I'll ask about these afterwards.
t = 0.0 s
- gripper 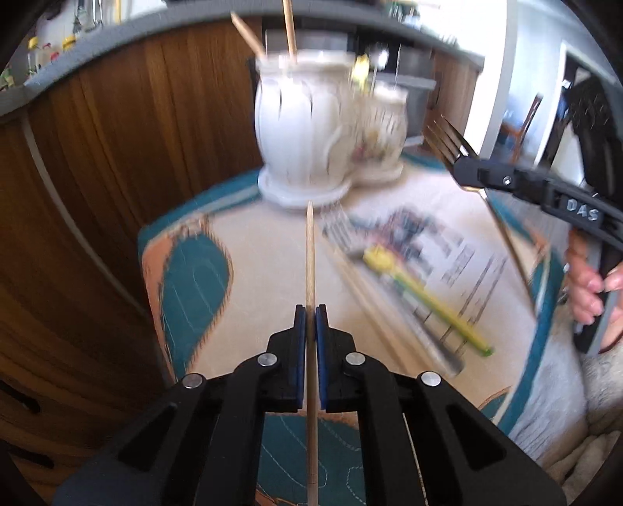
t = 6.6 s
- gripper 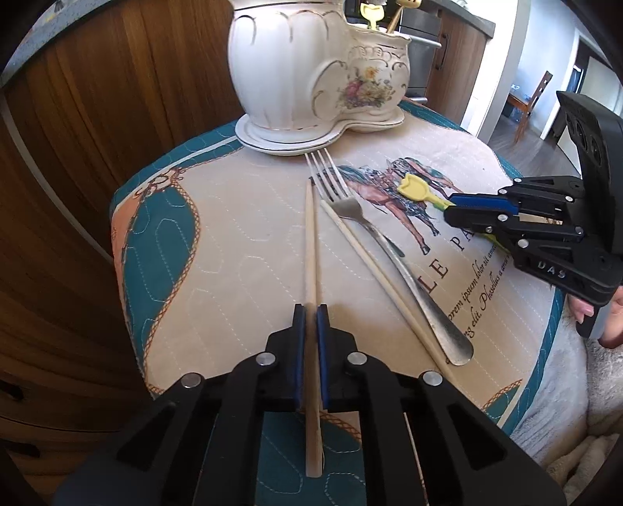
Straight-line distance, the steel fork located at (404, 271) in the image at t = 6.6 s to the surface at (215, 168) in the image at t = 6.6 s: 173 mm.
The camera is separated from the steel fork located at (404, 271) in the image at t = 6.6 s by 143 mm.
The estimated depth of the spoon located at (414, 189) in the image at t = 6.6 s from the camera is 180 mm.
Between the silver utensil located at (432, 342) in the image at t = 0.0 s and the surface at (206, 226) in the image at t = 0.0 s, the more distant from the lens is the surface at (206, 226) in the image at t = 0.0 s.
